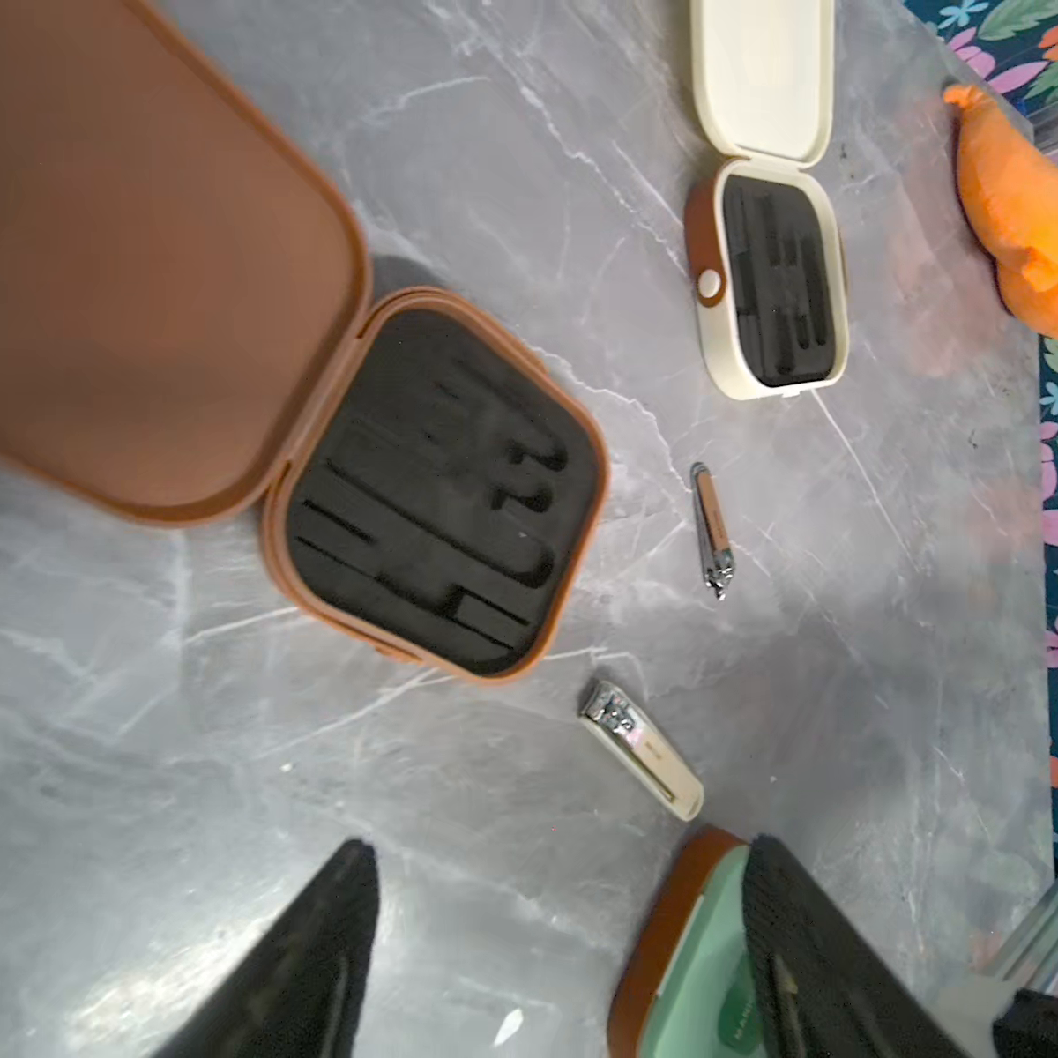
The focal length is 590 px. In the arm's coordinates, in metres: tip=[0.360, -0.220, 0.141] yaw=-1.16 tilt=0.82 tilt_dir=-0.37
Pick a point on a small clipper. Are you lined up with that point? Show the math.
Small clipper: pixel (609, 714)
Going straight down, the gripper lands at: (347, 724)
Offset right in the image ≈ 0.103 m
Offset up in the image ≈ -0.009 m
Image right, in the arm's axes = (cos(yaw), sin(yaw)) = (cos(-1.16), sin(-1.16)) = (0.399, -0.917)
Image up, in the arm's axes = (-sin(yaw), cos(yaw)) = (0.917, 0.399)
Move = offset right × image right + offset up × image up = 0.103 × (0.399, -0.917) + (-0.009) × (0.917, 0.399) = (0.033, -0.098) m
Target = tip + move = (0.360, -0.220) + (0.033, -0.098) = (0.393, -0.318) m
Length of the move = √(0.033² + (-0.098)²) = 0.103 m
Lined up (within 0.02 m)? 0.103 ≥ 0.02, so no
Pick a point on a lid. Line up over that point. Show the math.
Lid: pixel (762, 41)
Going straight down, the gripper lands at: (347, 724)
Offset right in the image ≈ 0.175 m
Offset up in the image ≈ 0.286 m
Image right, in the arm's axes = (cos(yaw), sin(yaw)) = (cos(-1.16), sin(-1.16)) = (0.399, -0.917)
Image up, in the arm's axes = (-sin(yaw), cos(yaw)) = (0.917, 0.399)
Move = offset right × image right + offset up × image up = 0.175 × (0.399, -0.917) + 0.286 × (0.917, 0.399) = (0.332, -0.046) m
Target = tip + move = (0.360, -0.220) + (0.332, -0.046) = (0.692, -0.266) m
Length of the move = √(0.332² + (-0.046)²) = 0.335 m
Already lined up (within 0.02 m)? 0.335 ≥ 0.02, so no
